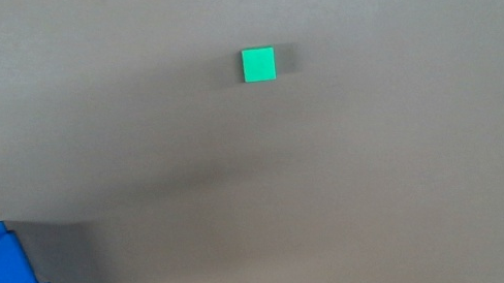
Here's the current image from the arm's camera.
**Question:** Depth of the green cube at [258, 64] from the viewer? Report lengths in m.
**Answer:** Roughly 0.453 m from the viewpoint.

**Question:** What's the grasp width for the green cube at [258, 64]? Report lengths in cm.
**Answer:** About 3.6 cm, judging by the image.

